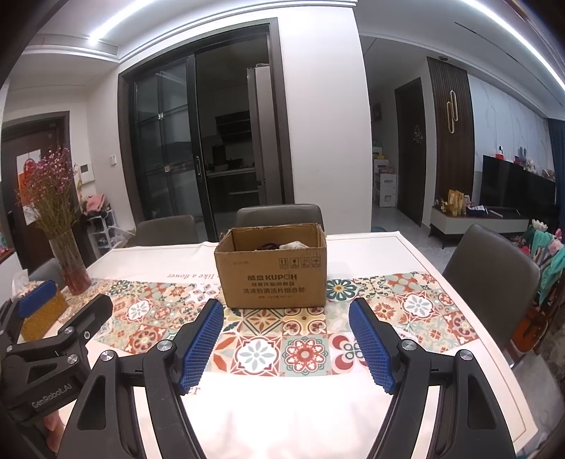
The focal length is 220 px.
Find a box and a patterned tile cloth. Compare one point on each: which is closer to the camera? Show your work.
Box: at (256, 279), depth ≈ 45.1 cm
Patterned tile cloth: at (293, 341), depth ≈ 39.6 cm
Depths: 39.6 < 45.1
Closer: patterned tile cloth
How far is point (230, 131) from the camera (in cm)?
338.1
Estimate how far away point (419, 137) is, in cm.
233.4
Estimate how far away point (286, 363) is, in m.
0.35
